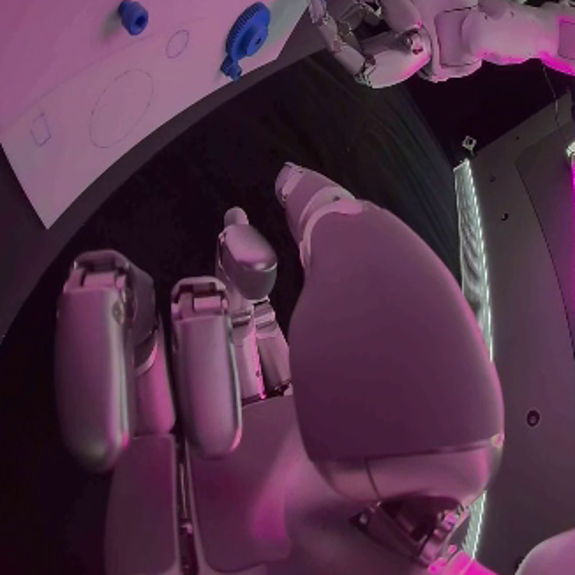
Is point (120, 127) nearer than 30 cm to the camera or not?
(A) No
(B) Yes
B
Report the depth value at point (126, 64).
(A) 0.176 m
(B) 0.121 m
B
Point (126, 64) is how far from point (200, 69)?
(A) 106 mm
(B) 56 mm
A
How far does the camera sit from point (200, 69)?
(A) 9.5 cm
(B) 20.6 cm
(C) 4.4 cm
B
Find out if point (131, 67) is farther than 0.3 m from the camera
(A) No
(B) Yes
A
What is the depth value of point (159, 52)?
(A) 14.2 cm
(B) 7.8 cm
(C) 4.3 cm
A
